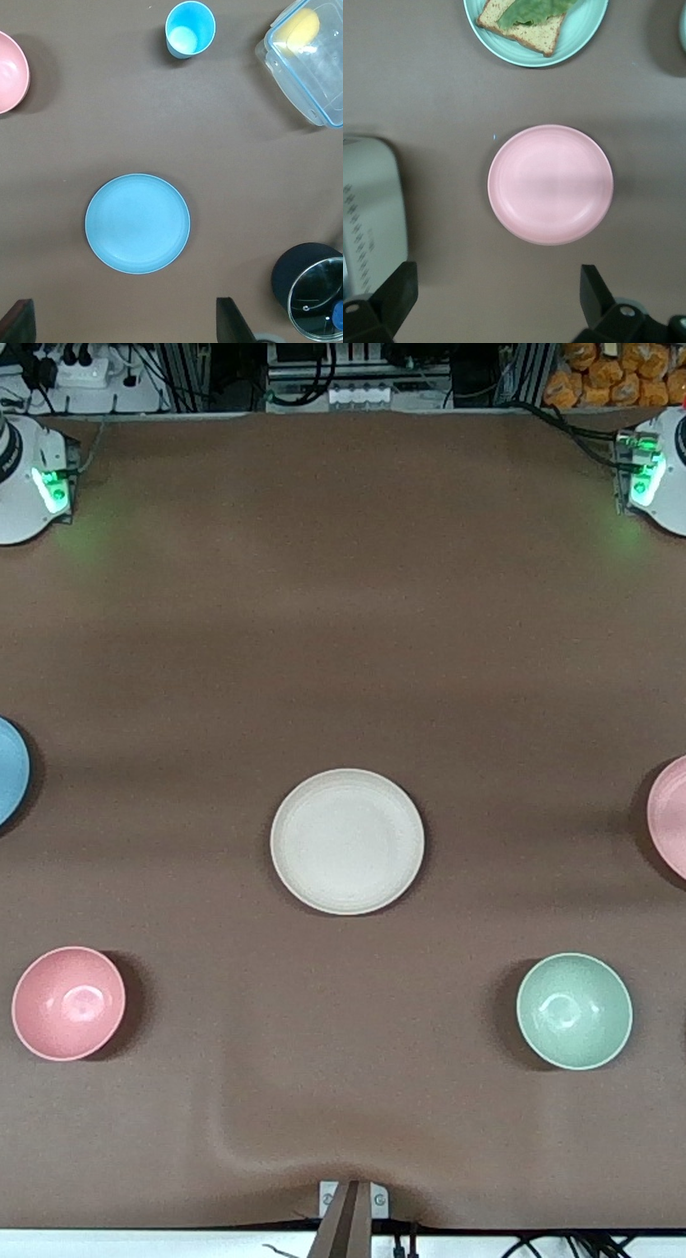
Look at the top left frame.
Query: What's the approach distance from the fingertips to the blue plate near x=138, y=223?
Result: 43.7cm.
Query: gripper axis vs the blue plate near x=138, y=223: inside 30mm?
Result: No.
